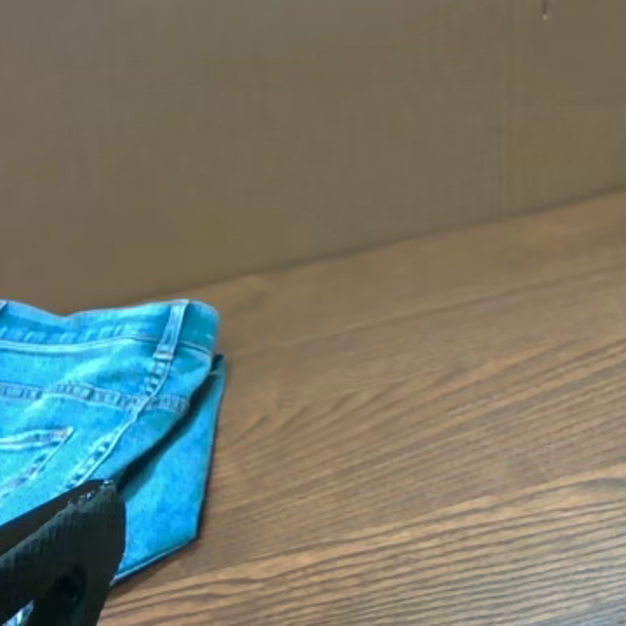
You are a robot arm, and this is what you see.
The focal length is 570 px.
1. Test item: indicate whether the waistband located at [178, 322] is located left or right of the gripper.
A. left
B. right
A. left
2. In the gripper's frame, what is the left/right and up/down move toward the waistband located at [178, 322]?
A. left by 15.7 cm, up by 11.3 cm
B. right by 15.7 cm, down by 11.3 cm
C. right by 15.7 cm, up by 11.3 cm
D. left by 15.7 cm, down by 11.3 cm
D. left by 15.7 cm, down by 11.3 cm
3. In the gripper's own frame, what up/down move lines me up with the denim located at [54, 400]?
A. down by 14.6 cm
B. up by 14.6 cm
A. down by 14.6 cm
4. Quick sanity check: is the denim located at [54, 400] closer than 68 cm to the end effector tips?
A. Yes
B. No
A. Yes
